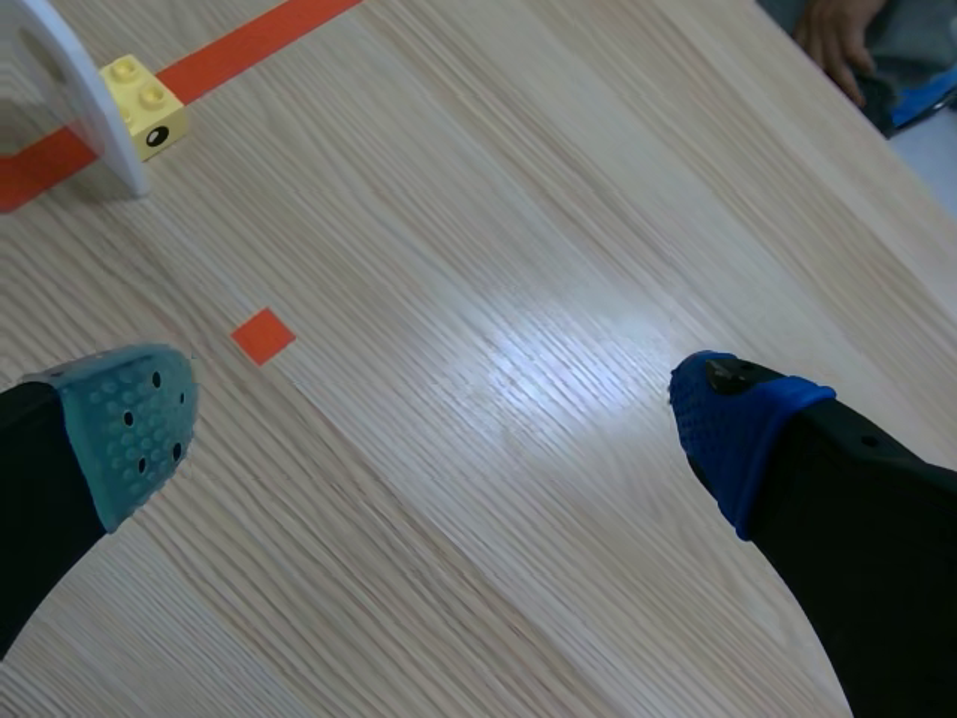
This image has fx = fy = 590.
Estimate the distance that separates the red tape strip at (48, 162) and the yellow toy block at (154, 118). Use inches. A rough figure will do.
2 inches
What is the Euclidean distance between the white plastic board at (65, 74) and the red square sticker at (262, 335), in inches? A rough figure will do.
5 inches
